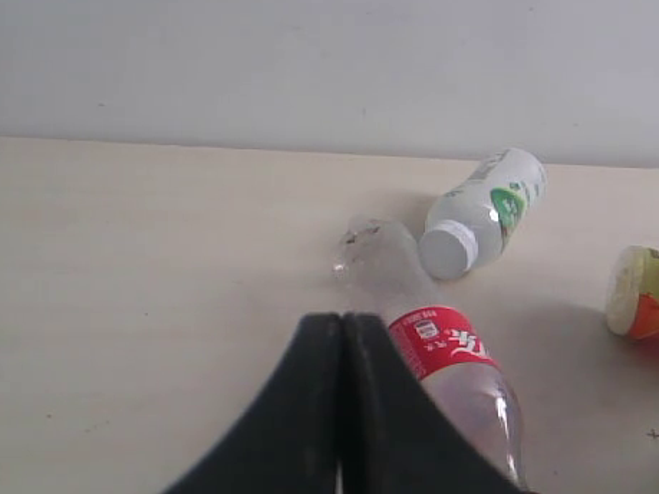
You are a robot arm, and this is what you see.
**Sideways distance, fingertips to the red-labelled bottle at x=452, y=362? (Unit: inches)**
right by 2.2

**How far should you strafe to line up with the white-capped bottle at x=484, y=213? (Unit: inches)**
right by 4.2

**From the tips of the fingers, how far forward along the approach axis is the white-capped bottle at x=484, y=213? (Unit: inches) Number only.**
15.3

